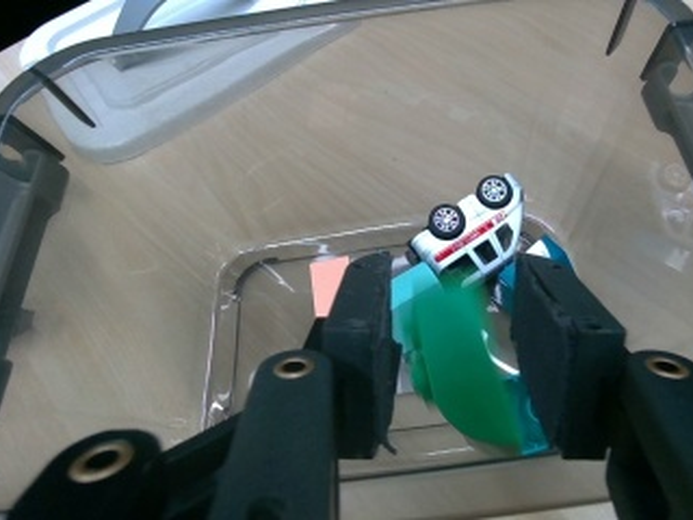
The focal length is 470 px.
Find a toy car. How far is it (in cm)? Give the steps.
Position in the image: (466, 243)
Opposite edges: (427, 262), (522, 205)
Size in the image = √((522 - 427)² + (262 - 205)²) = 111 px
Real size ≈ 5.3 cm
Depth = focal length · real size / size in the image = 470 · 5.3 / 111 = 22.4 cm
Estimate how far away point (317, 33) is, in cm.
17.6
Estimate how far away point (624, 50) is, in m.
0.17
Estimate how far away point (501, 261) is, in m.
0.22
